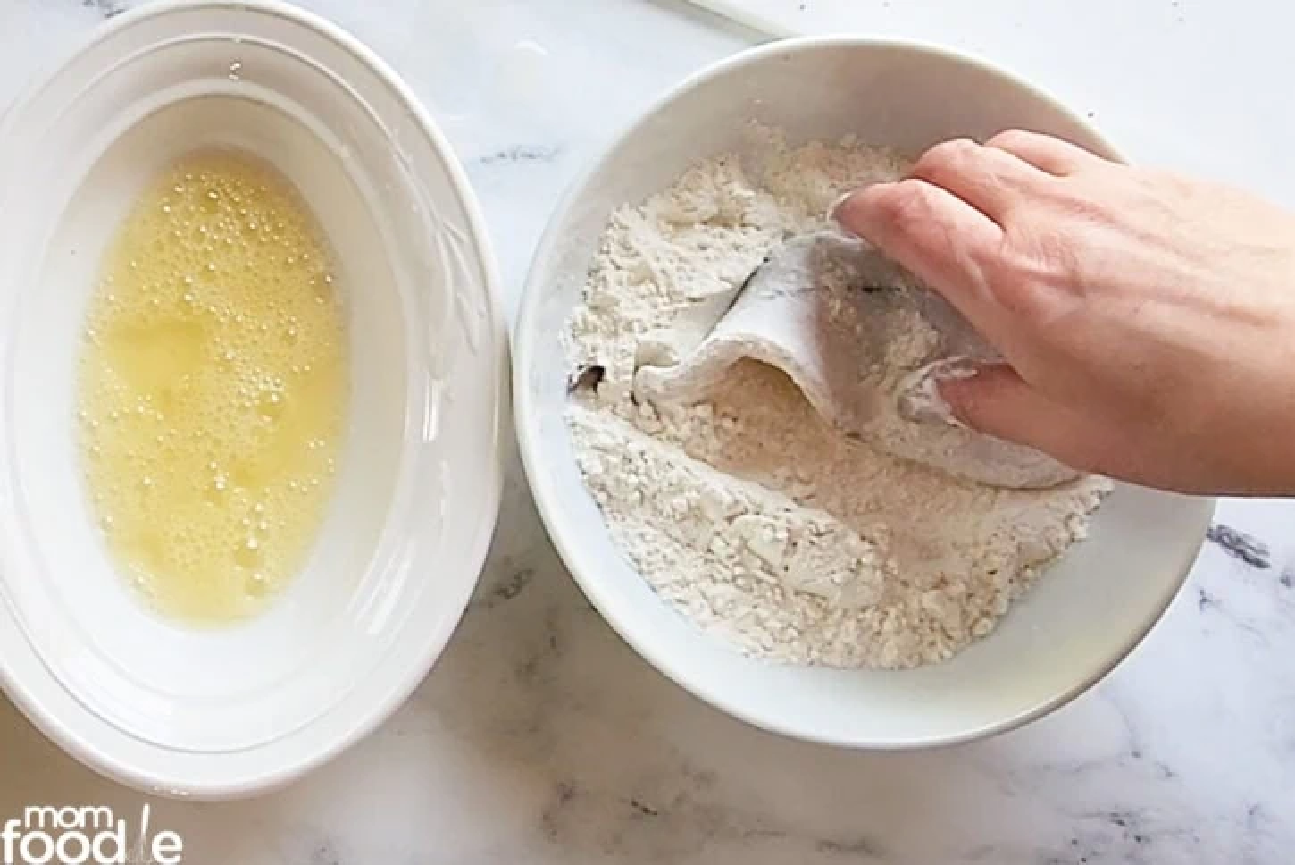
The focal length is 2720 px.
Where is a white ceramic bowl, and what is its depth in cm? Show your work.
Position in the image: (829, 697)
Endpoints: (695, 81), (974, 735)
Apparent size = √((974 − 695)² + (735 − 81)²) = 711 px
Real size ≈ 20.5 cm
Depth = focal length × real size ÷ apparent size = 2720 × 20.5 ÷ 711 = 78.4 cm
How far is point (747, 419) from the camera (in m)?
0.79
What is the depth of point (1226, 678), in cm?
83.4
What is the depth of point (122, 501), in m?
0.80
